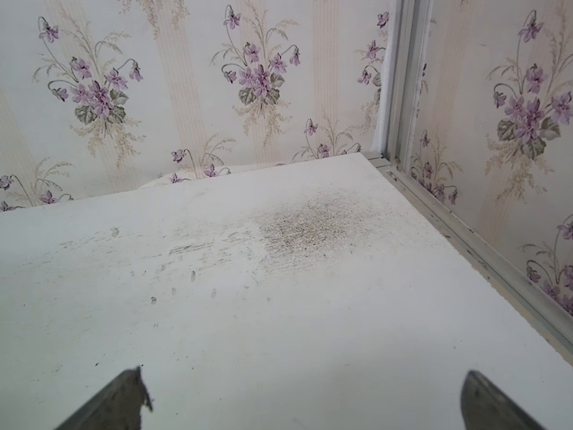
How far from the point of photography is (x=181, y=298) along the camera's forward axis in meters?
0.290

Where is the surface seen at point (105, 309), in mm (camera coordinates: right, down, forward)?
(-160, 78, 285)

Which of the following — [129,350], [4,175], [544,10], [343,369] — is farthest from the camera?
[4,175]

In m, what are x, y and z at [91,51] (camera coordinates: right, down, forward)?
(-0.254, -0.199, 0.415)

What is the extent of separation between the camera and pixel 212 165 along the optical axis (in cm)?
51.6

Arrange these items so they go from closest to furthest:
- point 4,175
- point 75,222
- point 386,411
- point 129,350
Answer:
point 386,411
point 129,350
point 75,222
point 4,175

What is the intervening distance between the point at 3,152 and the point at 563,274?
69.5 centimetres

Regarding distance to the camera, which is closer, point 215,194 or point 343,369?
point 343,369

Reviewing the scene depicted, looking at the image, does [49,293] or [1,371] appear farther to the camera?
[49,293]

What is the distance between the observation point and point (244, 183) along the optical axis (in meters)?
0.455

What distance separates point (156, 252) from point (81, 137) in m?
0.238

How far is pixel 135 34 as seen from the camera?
1.366 ft

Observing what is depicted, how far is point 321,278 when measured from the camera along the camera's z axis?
297 millimetres

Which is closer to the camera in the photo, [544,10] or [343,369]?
[343,369]

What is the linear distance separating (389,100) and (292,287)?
1.193 feet

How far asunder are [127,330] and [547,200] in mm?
415

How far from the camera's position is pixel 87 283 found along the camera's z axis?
0.312m

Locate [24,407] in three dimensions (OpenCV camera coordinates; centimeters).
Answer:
(-17.8, 12.3, 22.2)

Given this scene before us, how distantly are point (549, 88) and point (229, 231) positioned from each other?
0.353 meters

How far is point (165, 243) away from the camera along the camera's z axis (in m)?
0.354

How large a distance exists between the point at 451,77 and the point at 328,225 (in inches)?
10.09

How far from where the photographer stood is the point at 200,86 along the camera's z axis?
1.512 feet

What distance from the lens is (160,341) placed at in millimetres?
256
